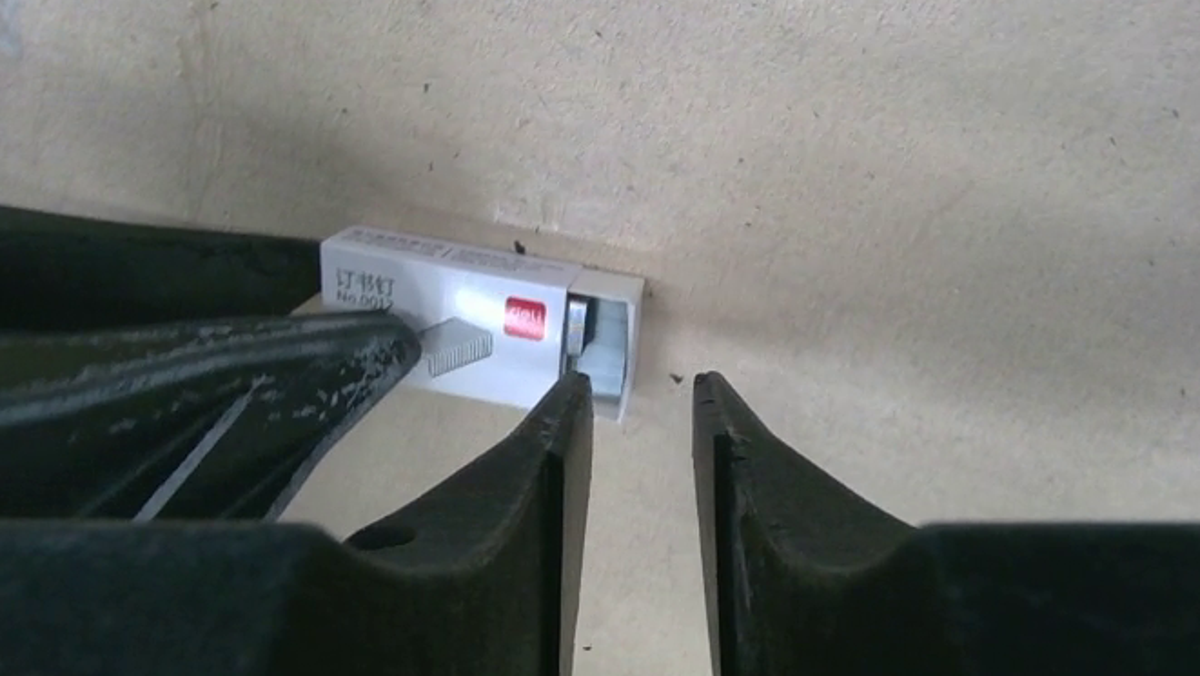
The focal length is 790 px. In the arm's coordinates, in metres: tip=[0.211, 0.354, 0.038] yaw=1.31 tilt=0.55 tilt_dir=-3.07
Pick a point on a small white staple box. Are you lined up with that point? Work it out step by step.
Small white staple box: pixel (520, 320)
Spot straight below the gripper: (668, 329)
Offset right in the picture ≈ -0.028 m
Offset up in the picture ≈ 0.007 m
Picture right, in the arm's axes = (cos(yaw), sin(yaw)) = (cos(1.31), sin(1.31)) = (0.258, 0.966)
Picture up, in the arm's axes = (-sin(yaw), cos(yaw)) = (-0.966, 0.258)
Move = offset right × picture right + offset up × picture up = -0.028 × (0.258, 0.966) + 0.007 × (-0.966, 0.258) = (-0.014, -0.025) m
Target = tip + move = (0.211, 0.354) + (-0.014, -0.025) = (0.197, 0.329) m
Distance to move = √((-0.014)² + (-0.025)²) = 0.029 m
Lined up (within 0.02 m)? 0.029 ≥ 0.02, so no
